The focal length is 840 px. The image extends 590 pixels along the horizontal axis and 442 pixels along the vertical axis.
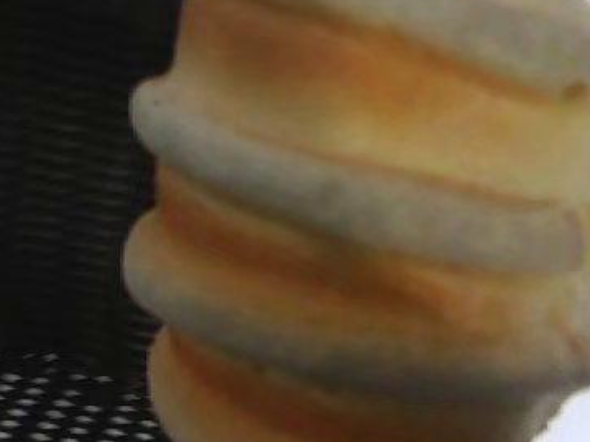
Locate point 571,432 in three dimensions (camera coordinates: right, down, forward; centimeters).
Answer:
(9.7, 7.5, 29.0)

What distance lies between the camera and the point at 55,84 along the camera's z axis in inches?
10.78

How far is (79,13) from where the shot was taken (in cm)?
27.1

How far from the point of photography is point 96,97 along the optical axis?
27.3cm

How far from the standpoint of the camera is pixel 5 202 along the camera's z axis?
27.9 centimetres

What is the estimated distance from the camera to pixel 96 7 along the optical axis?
0.884 feet

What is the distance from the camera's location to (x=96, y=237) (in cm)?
27.7

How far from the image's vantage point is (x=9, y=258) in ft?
0.92

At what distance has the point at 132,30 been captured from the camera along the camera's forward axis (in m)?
0.27

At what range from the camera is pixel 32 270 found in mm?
280

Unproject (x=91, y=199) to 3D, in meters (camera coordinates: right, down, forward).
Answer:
(-0.065, -0.007, 0.276)
